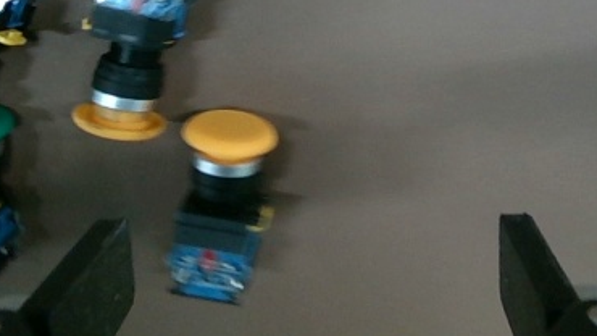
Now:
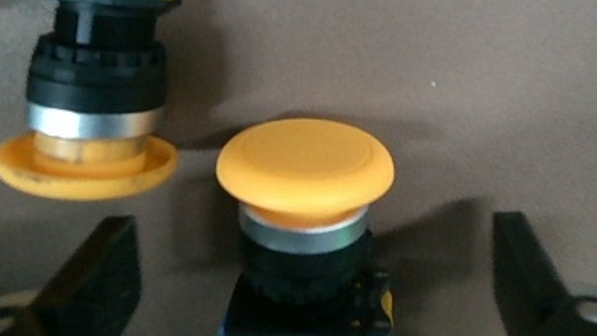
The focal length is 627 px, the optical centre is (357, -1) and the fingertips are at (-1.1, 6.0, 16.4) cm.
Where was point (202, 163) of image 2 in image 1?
[178, 127]
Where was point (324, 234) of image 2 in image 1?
[236, 168]
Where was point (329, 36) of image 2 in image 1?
[252, 67]
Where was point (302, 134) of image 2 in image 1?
[230, 118]
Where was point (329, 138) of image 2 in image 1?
[245, 122]
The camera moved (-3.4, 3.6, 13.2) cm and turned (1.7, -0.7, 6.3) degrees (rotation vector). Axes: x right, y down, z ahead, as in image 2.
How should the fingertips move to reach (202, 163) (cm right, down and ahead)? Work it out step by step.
Match in image 1: (178, 127)
Lens distortion: small
Corrected for the turn = (178, 127) rotated by (-1.7, 0.7, -6.3) degrees = (201, 165)
Shift in y = 165 - 163 = 2 px, too small to triangulate
Estimated depth ≈ 16.1 cm
Right of the camera = (x - centre x) × depth / focal length = (202 - 357) × 16.1 / 627 = -4.0 cm
Down from the camera = (y - centre y) × depth / focal length = (163 - (-1)) × 16.1 / 627 = 4.2 cm
From the fingertips = (right, down, depth) - fingertips = (-4.0, 4.2, 16.1) - (-1.1, 6.0, 16.4) = (-2.9, -1.8, -0.3) cm
If I closed now, would that point be between the fingertips? maybe
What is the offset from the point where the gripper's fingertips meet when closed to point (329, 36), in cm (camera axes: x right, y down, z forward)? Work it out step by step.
Match in image 1: (252, 67)
Lens distortion: small
Corrected for the turn = (252, 67) rotated by (-1.7, 0.7, -6.3) degrees = (269, 96)
Shift in x = 269 - 329 = -60 px
Pixels from centre = 269 - 357 = -88 px
Depth = (focal length × move right - pixels from centre × move ahead) / shift = (627 × (-3.4) - (-88) × 13.2) / (-60) = (-2131.8 - (-1161.6)) / (-60) = -970.2 / (-60) = 16.2 cm
Right of the camera = (x - centre x) × depth / focal length = (329 - 357) × 16.2 / 627 = -0.7 cm
Down from the camera = (y - centre y) × depth / focal length = (36 - (-1)) × 16.2 / 627 = 1.0 cm
From the fingertips = (right, down, depth) - fingertips = (-0.7, 1.0, 16.2) - (-1.1, 6.0, 16.4) = (0.4, -5.0, -0.2) cm
If I closed now, would that point be between the fingertips? no
